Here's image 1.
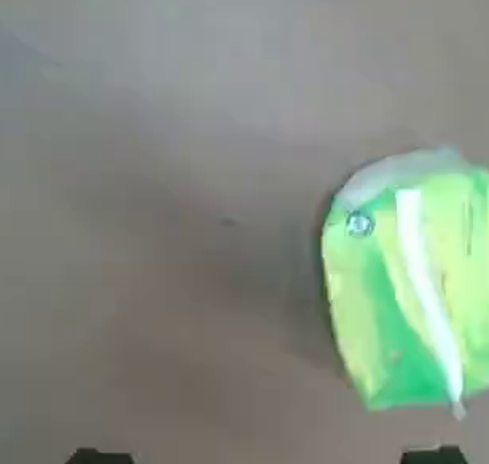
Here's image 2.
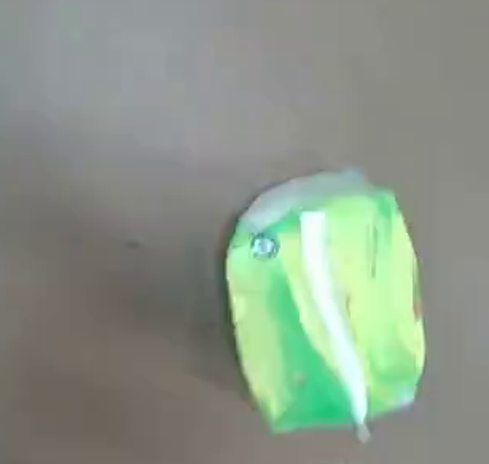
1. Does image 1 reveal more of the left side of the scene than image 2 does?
yes
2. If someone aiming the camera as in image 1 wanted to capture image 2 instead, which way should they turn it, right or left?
right
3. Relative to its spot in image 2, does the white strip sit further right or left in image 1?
right
